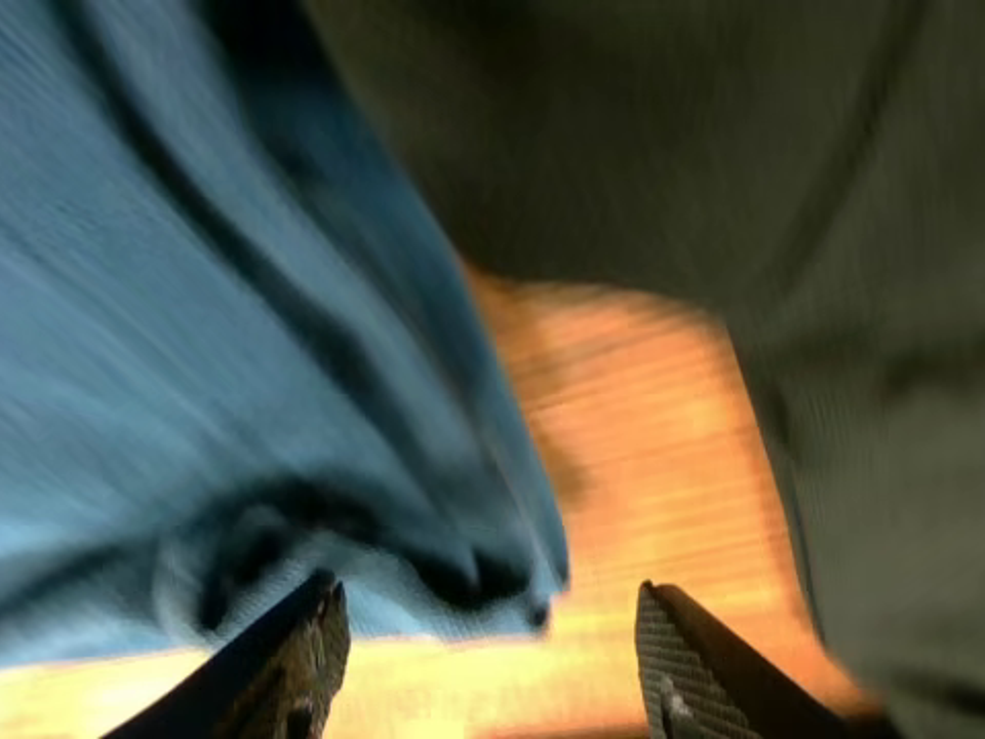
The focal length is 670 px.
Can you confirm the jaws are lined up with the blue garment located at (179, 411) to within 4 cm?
No

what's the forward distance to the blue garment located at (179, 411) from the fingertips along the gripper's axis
3.3 cm

